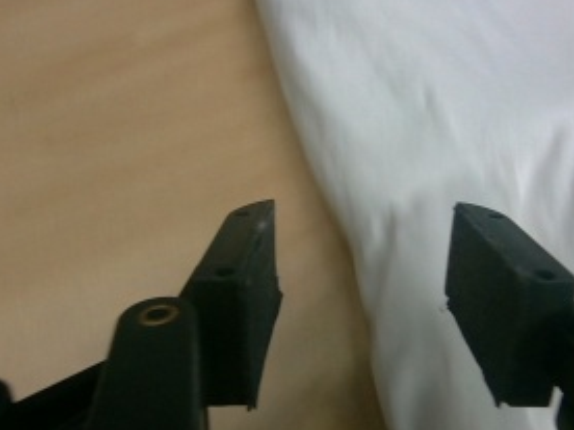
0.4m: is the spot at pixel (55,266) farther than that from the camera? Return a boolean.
False
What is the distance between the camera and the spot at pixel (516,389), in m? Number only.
0.074
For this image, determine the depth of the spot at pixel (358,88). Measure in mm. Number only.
208
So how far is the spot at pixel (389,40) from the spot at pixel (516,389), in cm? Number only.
19.0
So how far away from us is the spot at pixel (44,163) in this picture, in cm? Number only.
19.4
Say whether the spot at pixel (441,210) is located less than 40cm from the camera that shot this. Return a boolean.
True
